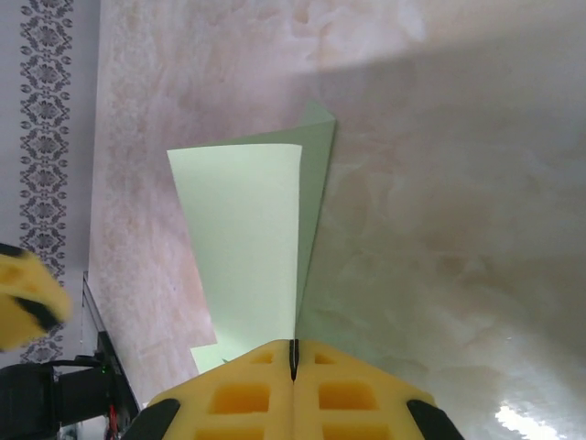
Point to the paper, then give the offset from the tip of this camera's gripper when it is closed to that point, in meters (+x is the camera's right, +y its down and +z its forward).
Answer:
(247, 238), offset (-0.018, -0.030, 0.047)

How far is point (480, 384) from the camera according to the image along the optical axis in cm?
10.9

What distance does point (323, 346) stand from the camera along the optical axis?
0.086m

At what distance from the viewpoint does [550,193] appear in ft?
0.310

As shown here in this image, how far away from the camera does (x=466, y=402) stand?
113mm

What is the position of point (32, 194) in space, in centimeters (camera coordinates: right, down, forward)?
(-46.4, -5.2, 63.4)

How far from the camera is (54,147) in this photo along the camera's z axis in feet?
2.081

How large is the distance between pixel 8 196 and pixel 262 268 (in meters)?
0.678

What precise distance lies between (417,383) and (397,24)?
0.428ft

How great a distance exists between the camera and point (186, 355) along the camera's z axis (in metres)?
0.295

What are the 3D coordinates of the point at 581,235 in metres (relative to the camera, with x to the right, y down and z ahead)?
(0.072, 0.003, 0.089)

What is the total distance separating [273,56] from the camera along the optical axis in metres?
0.195

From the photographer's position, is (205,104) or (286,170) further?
(205,104)

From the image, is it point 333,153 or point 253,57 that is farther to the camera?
point 253,57

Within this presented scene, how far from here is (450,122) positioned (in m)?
0.116

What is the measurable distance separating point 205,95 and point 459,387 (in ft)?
0.788

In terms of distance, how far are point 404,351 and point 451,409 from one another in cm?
2.3

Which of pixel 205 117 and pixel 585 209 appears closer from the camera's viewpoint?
pixel 585 209
